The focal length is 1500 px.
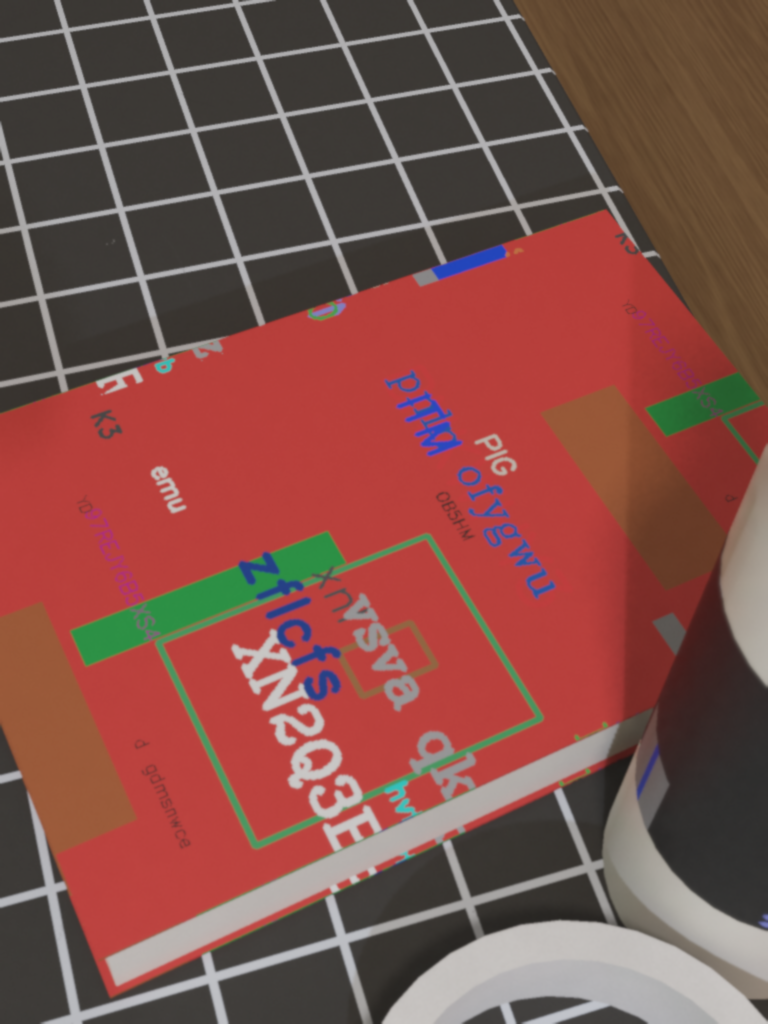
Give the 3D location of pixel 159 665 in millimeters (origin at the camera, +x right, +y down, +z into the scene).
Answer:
(-50, 34, 333)

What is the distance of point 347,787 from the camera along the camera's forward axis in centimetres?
31.9

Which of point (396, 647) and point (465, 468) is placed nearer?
point (396, 647)

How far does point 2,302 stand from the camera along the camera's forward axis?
0.426 metres

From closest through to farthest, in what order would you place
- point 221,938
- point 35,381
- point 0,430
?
point 221,938, point 0,430, point 35,381

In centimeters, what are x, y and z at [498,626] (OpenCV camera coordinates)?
(2.6, 2.6, 34.4)

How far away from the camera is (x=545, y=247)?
41.4cm

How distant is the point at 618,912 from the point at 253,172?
251 mm

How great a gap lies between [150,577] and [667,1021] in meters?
0.149

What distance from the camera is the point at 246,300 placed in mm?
431

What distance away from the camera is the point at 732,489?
36.9 cm

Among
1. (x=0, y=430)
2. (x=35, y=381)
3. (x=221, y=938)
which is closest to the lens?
(x=221, y=938)

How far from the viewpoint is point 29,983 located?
31.6 centimetres

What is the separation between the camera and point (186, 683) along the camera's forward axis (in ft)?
1.087

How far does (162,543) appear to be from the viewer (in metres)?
0.352

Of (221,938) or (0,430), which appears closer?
(221,938)

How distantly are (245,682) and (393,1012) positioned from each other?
0.079 meters

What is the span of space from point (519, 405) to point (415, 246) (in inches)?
3.43

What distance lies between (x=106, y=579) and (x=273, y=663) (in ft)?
0.147

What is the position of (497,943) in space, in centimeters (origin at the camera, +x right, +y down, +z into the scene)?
(2.3, 8.7, 30.2)

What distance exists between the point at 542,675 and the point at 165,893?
0.096 m

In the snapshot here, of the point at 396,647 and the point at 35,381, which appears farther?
the point at 35,381

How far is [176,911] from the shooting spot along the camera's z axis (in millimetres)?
302
